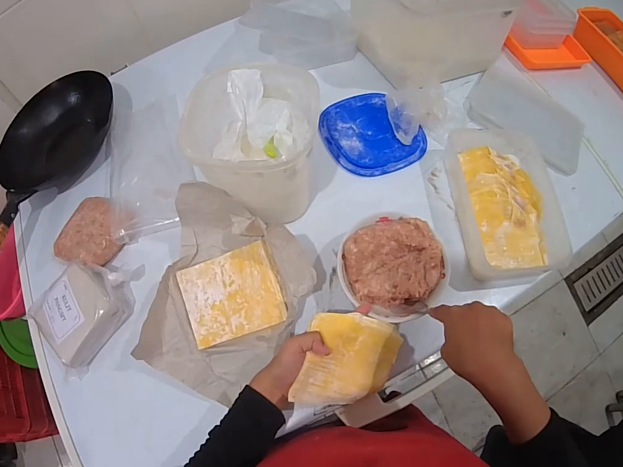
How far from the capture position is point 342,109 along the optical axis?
25.35 inches

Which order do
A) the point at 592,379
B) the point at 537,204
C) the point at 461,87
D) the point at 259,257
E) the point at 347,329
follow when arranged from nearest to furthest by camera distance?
1. the point at 347,329
2. the point at 259,257
3. the point at 537,204
4. the point at 461,87
5. the point at 592,379

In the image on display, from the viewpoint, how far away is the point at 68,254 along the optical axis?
53.8 centimetres

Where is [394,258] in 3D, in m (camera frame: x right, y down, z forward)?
(0.111, 0.033, 0.505)

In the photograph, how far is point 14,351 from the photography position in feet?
3.080

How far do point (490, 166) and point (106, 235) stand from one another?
62.9 cm

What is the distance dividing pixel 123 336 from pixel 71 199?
30.0 centimetres

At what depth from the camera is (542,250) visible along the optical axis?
0.539 metres

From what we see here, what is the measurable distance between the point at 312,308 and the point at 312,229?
0.390 feet

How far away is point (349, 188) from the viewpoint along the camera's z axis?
0.599m

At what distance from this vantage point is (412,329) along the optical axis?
505 millimetres

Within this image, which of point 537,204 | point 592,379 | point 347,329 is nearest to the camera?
point 347,329

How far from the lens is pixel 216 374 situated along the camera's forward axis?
1.585 feet

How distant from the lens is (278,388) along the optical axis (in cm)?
40.6

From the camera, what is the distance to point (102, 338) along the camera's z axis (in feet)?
1.596

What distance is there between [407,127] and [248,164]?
0.318 meters

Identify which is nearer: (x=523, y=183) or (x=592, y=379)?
(x=523, y=183)

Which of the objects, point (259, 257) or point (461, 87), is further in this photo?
point (461, 87)

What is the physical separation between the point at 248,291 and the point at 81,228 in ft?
1.049

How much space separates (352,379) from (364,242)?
0.176 metres

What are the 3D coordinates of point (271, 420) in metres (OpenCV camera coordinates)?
(-0.045, 0.214, 0.399)

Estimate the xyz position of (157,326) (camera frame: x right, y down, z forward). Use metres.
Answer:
(-0.202, 0.119, 0.461)
